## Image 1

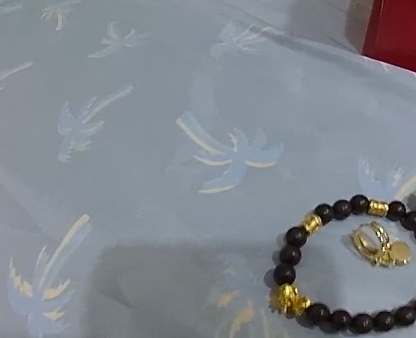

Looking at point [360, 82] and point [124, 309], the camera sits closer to point [124, 309].
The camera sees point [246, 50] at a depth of two hundred nineteen millimetres.
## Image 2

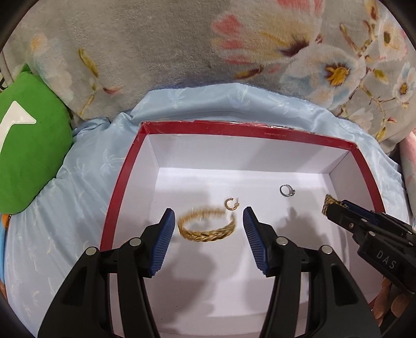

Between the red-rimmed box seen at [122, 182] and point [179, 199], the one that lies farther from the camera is point [179, 199].
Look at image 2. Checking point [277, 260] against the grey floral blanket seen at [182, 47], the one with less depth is point [277, 260].
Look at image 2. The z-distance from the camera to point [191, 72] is two hundred forty-four millimetres.
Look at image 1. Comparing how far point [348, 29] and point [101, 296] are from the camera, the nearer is point [101, 296].
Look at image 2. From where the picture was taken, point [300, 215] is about two hundred three millimetres away.
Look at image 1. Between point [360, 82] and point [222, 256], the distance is one hundred twenty millimetres.
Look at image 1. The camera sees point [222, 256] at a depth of one hundred forty-one millimetres.
